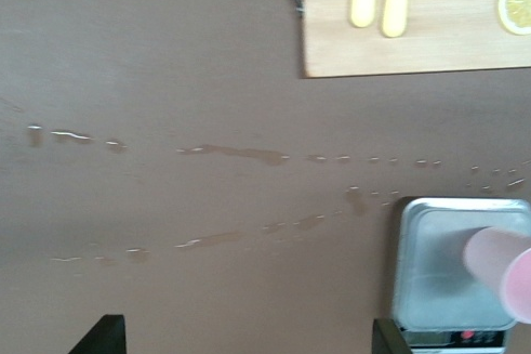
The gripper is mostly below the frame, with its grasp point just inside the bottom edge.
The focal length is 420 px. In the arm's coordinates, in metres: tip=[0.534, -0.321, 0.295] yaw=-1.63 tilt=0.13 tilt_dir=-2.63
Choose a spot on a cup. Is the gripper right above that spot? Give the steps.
Cup: at (529, 274)
Going straight down, the gripper lands at: (247, 187)
Gap right in the picture ≈ 0.247 m
Gap up in the picture ≈ -0.061 m
Picture right, in the arm's axes = (cos(yaw), sin(yaw)) = (cos(-1.63), sin(-1.63)) = (-0.059, -0.998)
Picture up, in the arm's axes = (-sin(yaw), cos(yaw)) = (0.998, -0.059)
Move = gap right × picture right + gap up × picture up = 0.247 × (-0.059, -0.998) + (-0.061) × (0.998, -0.059) = (-0.075, -0.243) m
Goal = tip + move = (0.534, -0.321) + (-0.075, -0.243) = (0.459, -0.564) m
Distance to move = √((-0.075)² + (-0.243)²) = 0.254 m
Lined up (within 0.02 m)? 0.254 ≥ 0.02, so no
